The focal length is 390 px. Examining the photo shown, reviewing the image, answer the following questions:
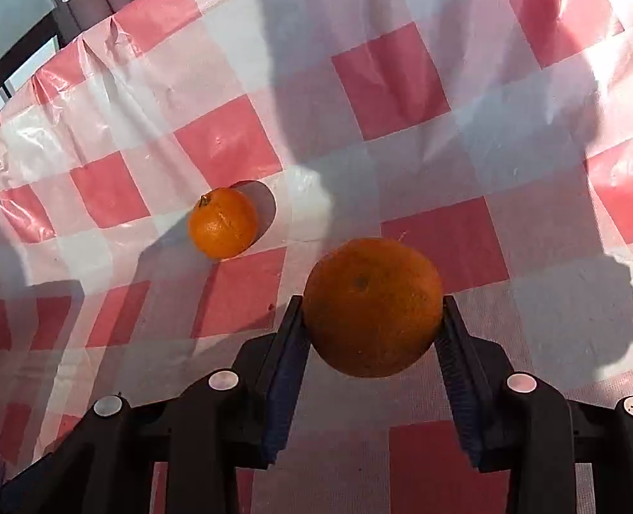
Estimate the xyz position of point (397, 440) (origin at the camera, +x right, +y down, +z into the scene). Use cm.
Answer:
(2.7, 6.8, 13.2)

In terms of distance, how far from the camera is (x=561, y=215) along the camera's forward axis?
158 mm

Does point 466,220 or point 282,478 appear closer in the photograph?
point 282,478

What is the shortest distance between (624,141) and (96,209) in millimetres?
354

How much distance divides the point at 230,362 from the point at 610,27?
26.2 centimetres

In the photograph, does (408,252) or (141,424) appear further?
(408,252)

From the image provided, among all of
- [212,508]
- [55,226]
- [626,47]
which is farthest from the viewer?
[55,226]

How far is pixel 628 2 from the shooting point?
12.0 cm

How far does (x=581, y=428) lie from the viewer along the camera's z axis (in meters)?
0.063

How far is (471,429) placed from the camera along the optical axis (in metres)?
0.071

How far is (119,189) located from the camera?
264 mm

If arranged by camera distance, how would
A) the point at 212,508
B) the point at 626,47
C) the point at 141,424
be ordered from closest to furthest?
the point at 212,508
the point at 141,424
the point at 626,47

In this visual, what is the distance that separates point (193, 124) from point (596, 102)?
0.237 m

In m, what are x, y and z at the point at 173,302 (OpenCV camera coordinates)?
(-0.093, 0.031, 0.243)

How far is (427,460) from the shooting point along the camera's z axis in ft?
0.402

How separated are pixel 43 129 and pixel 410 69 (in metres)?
0.265

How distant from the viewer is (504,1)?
0.154 m

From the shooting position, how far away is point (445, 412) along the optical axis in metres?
0.131

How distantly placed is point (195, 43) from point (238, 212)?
10.5 cm

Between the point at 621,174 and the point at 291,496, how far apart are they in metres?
0.209

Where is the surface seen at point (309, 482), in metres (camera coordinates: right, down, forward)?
(-0.006, 0.087, 0.135)

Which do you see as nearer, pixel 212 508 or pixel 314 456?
pixel 212 508

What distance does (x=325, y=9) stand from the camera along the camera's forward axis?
0.181 meters
